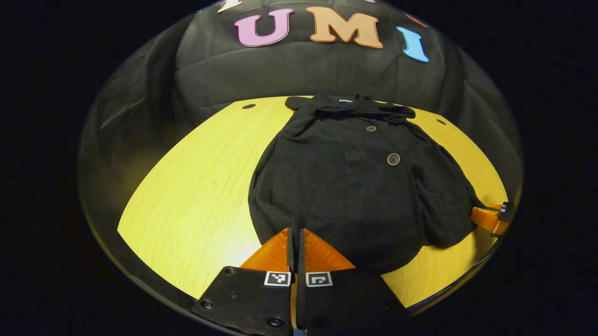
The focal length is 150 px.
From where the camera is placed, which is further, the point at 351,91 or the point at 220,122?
the point at 351,91

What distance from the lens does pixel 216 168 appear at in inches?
8.60

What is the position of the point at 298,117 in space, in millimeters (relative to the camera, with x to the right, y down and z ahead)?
(0, -122, 289)

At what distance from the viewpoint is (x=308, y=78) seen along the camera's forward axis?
543 millimetres

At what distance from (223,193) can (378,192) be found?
0.20 metres

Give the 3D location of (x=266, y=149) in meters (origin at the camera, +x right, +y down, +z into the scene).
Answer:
(-0.052, -0.037, 0.234)

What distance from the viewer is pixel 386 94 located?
50.1 cm

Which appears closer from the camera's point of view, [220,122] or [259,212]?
[259,212]

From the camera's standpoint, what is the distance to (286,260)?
0.08m

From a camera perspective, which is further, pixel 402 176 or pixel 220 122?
pixel 220 122

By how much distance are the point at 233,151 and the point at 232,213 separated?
0.14 metres

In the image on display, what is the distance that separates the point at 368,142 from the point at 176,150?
439mm

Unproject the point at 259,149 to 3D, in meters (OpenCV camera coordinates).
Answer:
(-0.069, -0.041, 0.251)

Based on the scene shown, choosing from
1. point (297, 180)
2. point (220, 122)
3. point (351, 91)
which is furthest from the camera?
point (351, 91)

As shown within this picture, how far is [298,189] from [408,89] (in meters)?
0.72

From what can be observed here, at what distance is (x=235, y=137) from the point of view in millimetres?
293

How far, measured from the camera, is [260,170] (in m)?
0.20

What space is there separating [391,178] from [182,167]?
1.176ft

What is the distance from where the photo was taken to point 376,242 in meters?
0.11

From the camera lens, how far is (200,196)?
17.4 centimetres

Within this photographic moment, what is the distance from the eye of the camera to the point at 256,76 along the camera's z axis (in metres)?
0.55

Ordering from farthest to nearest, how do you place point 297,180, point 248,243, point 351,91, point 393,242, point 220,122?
point 351,91 > point 220,122 > point 297,180 > point 248,243 > point 393,242

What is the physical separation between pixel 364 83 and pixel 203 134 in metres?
0.66
